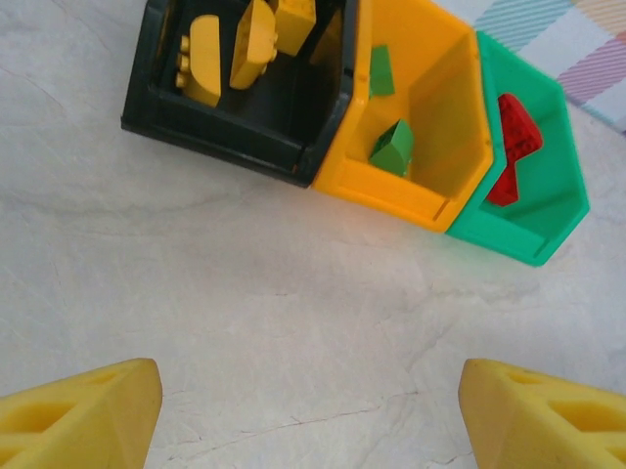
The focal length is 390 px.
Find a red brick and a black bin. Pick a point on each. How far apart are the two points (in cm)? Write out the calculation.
Red brick: pixel (514, 147), depth ≈ 37.3 cm
Black bin: pixel (225, 137), depth ≈ 23.1 cm
Offset in the image plane ≈ 25.3 cm
Depth offset = 37.3 − 23.1 = 14.2 cm
Distance = √(offset in the image plane² + depth offset²) = √(25.3² + 14.2²) = 29.0 cm
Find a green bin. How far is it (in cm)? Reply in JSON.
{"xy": [548, 225], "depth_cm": 34.7}
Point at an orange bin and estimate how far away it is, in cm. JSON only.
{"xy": [440, 117], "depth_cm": 33.2}
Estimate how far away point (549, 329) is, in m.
0.376
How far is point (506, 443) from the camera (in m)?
0.074
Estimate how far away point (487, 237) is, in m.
0.321
